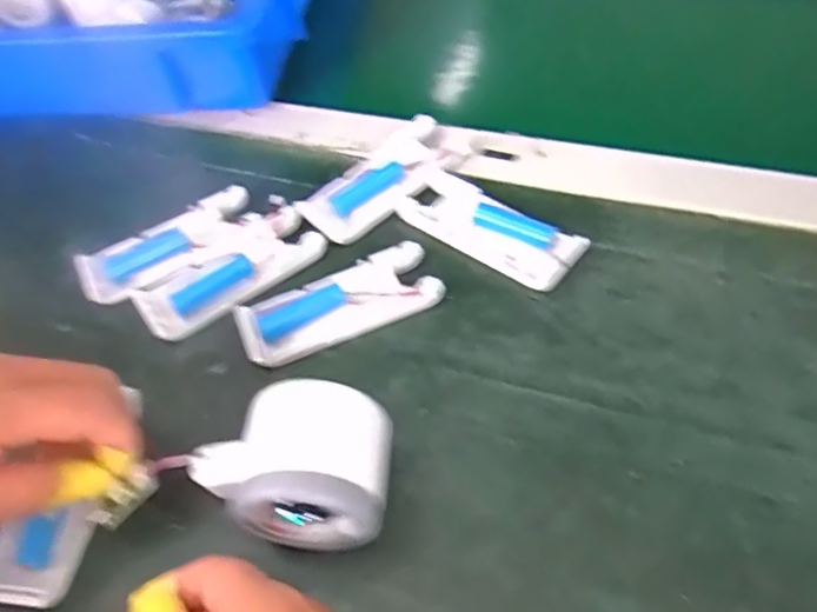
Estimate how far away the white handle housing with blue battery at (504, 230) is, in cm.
39.9
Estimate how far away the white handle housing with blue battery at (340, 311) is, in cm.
37.6
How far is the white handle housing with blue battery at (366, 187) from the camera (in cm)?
42.8
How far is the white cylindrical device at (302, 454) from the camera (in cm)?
29.9
